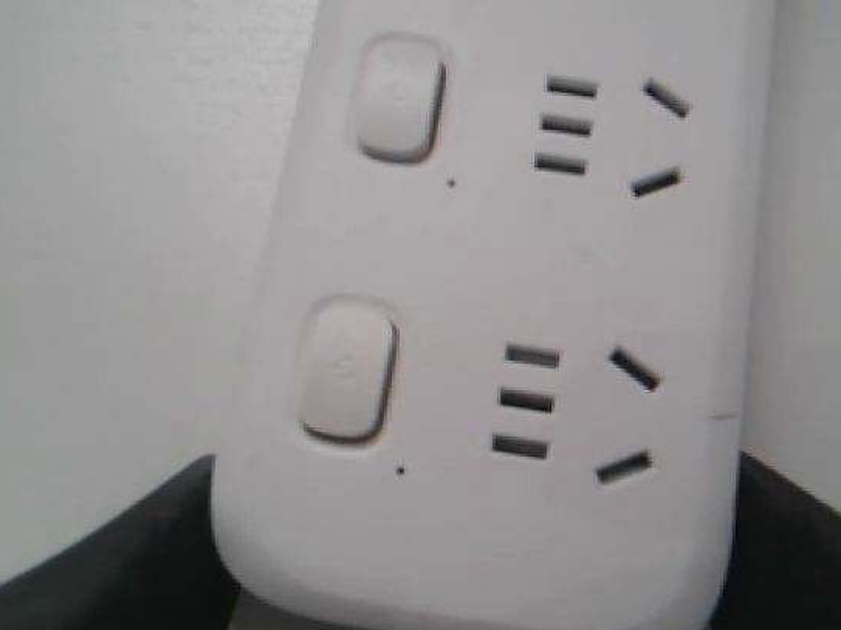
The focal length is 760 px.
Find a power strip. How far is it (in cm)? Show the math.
Pixel: (499, 542)
Edge pixels: (256, 299), (745, 338)
Span in the image = √((745 - 256)² + (338 - 299)²) = 491 px
True span ≈ 6.5 cm
Depth = focal length × true span / span in the image = 760 × 6.5 / 491 = 10.1 cm
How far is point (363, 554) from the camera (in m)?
0.093
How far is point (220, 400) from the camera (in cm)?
13.1
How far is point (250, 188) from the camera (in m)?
0.139
